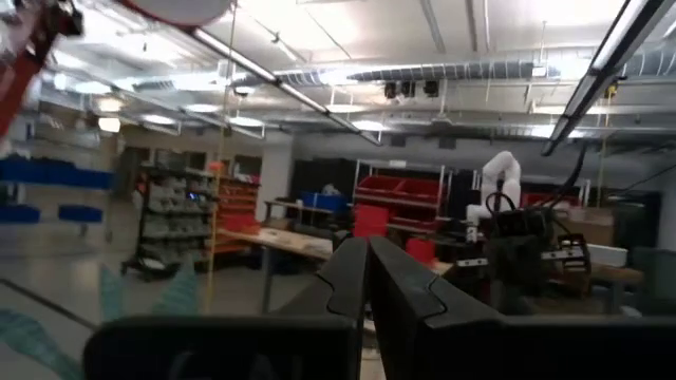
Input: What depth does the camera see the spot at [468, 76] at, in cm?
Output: Around 342.4 centimeters.
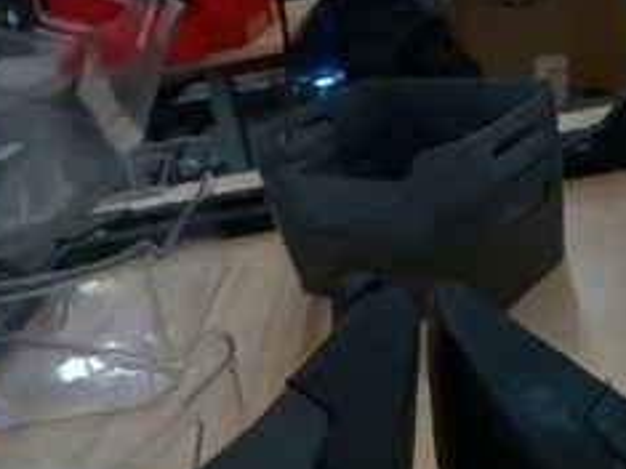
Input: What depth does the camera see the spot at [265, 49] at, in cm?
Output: Around 210.9 centimeters.
